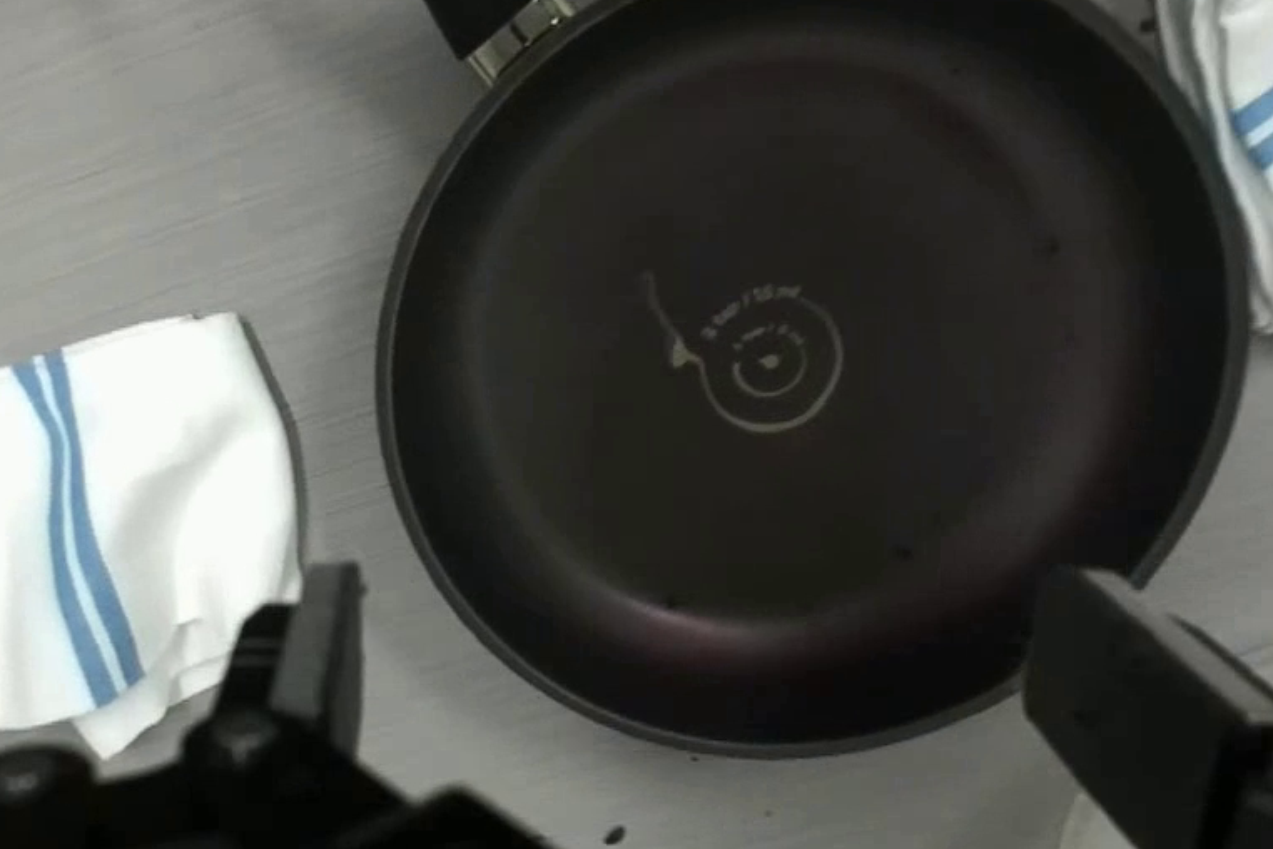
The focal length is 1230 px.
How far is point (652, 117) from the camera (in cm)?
44.9
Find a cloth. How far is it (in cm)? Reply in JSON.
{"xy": [91, 522], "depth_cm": 47.6}
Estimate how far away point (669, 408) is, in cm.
48.5
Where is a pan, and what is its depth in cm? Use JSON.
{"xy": [811, 336], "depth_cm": 47.5}
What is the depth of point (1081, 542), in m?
0.470
